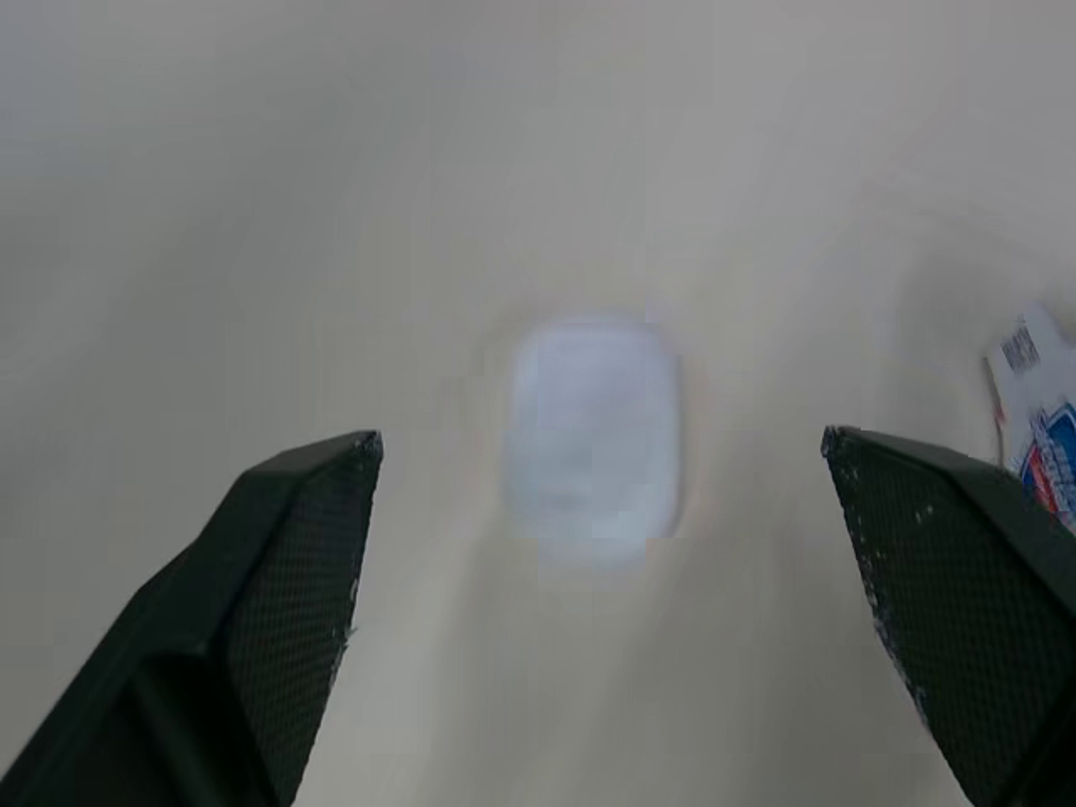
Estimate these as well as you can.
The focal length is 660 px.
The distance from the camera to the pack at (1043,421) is 4.9 inches.
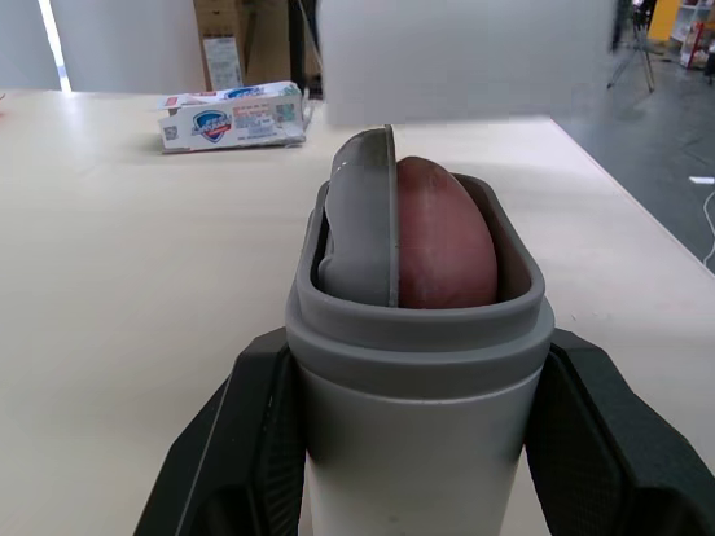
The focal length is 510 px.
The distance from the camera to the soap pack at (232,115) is 15.3 inches.
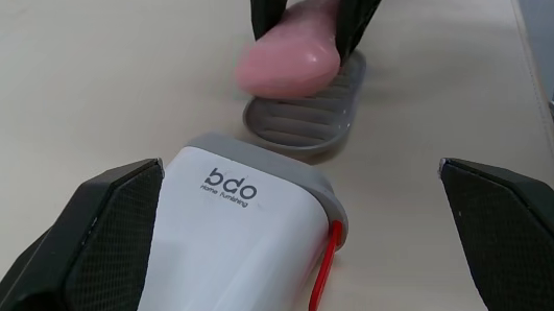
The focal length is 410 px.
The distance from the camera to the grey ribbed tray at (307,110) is 7.9 inches.
